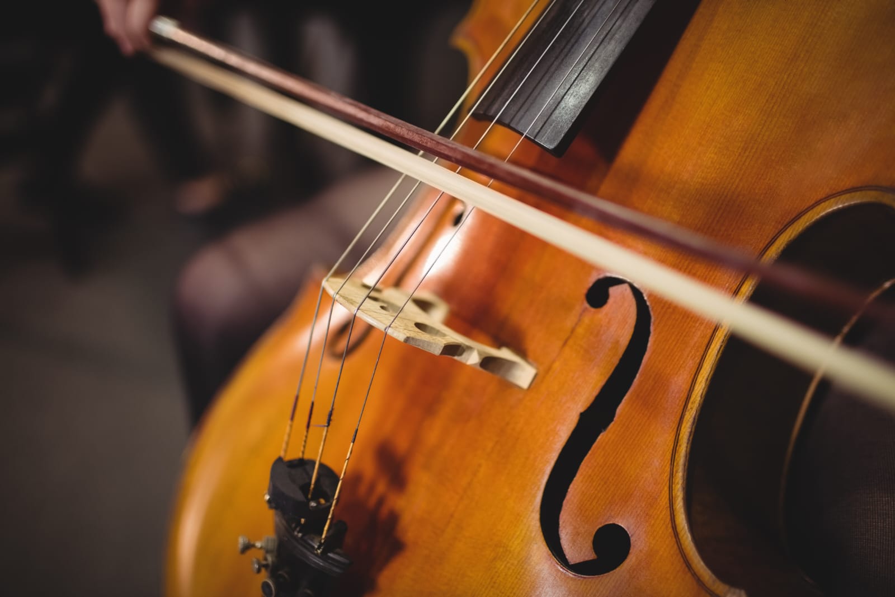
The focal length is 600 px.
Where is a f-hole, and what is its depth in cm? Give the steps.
Pixel: (586, 440)
Edges: (573, 572), (626, 281)
Size in the image = sqrt((626 - 573)^2 + (572 - 281)^2) = 296 px
Physical size ≈ 12.4 cm
Distance = focal length * physical size / size in the image = 600 * 12.4 / 296 = 25.1 cm
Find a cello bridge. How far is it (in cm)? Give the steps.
Pixel: (426, 327)
Edges: (326, 280), (533, 377)
Size in the image = sqrt((533 - 326)^2 + (377 - 280)^2) = 229 px
Physical size ≈ 9.6 cm
Distance = focal length * physical size / size in the image = 600 * 9.6 / 229 = 25.2 cm
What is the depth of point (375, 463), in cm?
27.4
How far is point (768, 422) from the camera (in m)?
0.342
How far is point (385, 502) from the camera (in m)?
0.265
